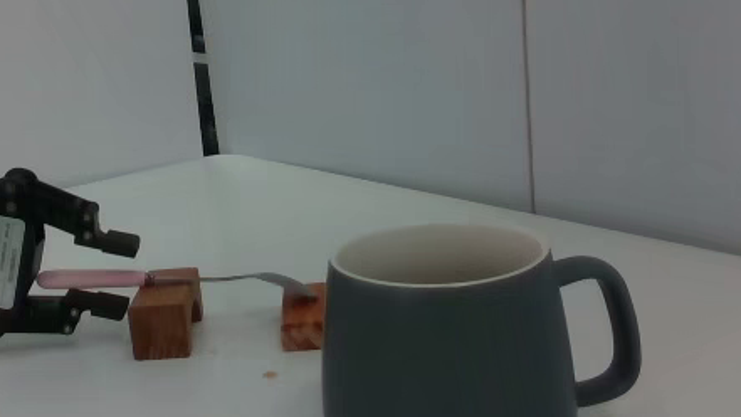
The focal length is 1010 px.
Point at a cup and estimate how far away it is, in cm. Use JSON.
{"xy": [454, 394], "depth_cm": 34.9}
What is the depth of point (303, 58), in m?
0.898
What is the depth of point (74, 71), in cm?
94.4
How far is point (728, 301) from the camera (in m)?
0.537
